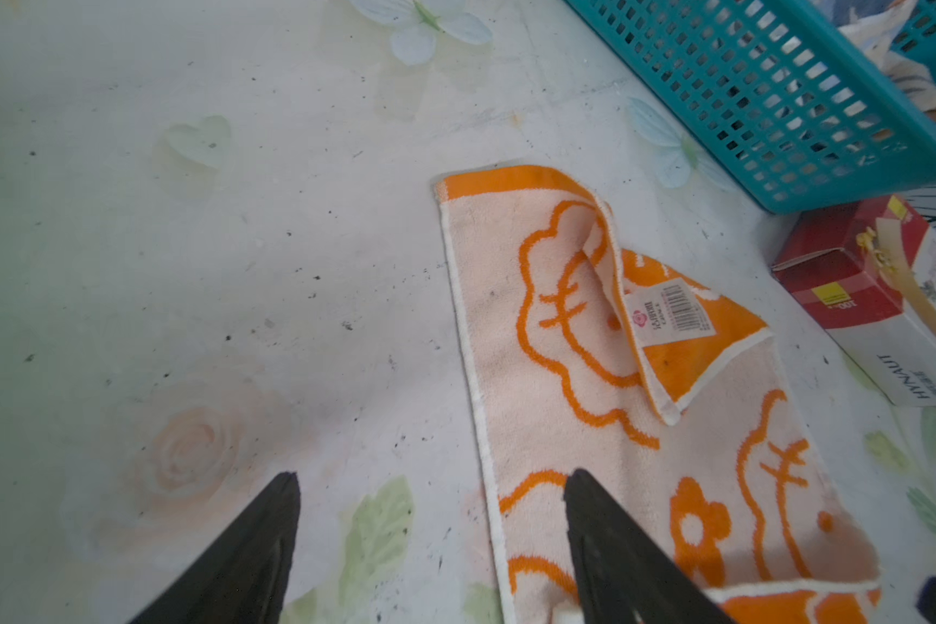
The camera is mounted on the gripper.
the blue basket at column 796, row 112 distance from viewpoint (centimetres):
25
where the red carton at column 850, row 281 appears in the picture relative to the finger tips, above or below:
above
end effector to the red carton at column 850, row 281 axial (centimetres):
17
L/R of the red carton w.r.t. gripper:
right
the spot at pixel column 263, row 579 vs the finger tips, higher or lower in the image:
lower
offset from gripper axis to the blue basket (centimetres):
right: 25, then up: 8
